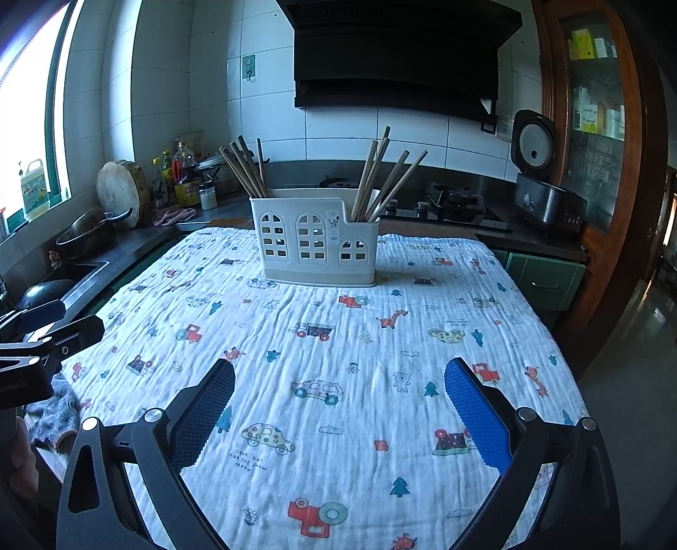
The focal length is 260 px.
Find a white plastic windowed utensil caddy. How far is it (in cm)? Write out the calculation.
Position in the image: (309, 243)
Edge pixels: (257, 235), (377, 238)
Span in pixels = sqrt((377 - 257)^2 + (238 - 235)^2) = 120 px
Actual span ≈ 18.6 cm
Depth = focal length * actual span / span in pixels = 260 * 18.6 / 120 = 40.3 cm
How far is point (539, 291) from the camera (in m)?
0.719
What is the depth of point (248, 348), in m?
0.301
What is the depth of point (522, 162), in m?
0.811
